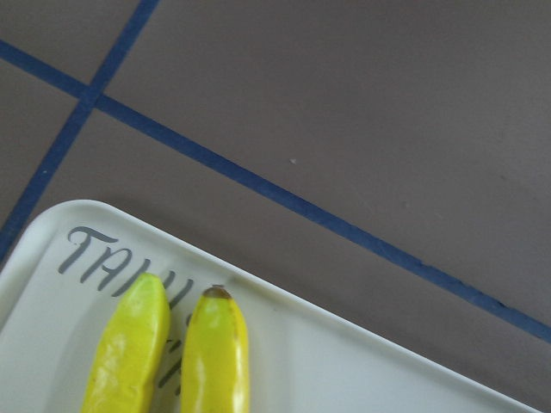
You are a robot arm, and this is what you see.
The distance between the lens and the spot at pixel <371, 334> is 0.25 metres.
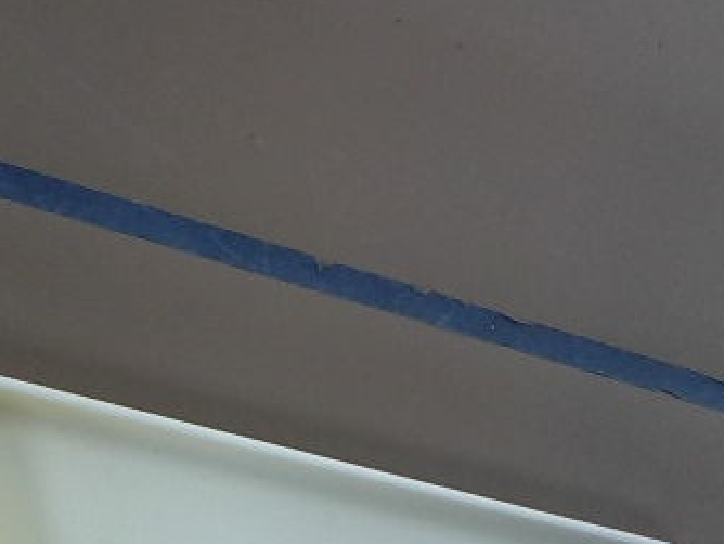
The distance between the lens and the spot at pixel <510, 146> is 0.32 metres.
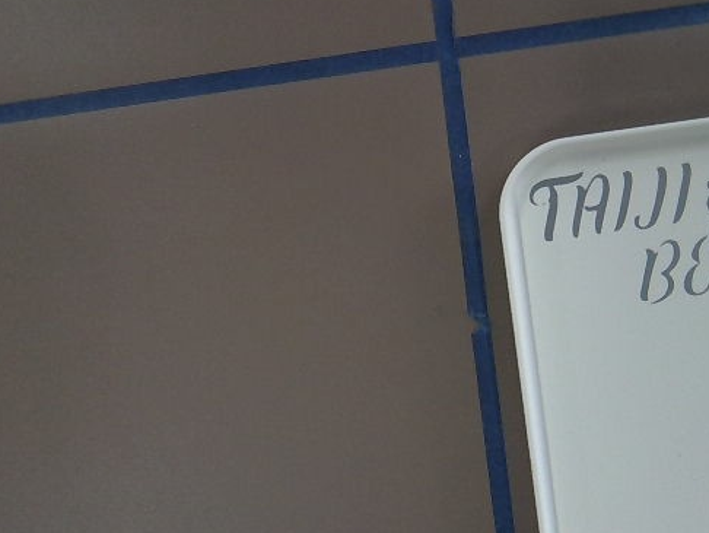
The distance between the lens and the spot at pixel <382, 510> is 0.35 metres.
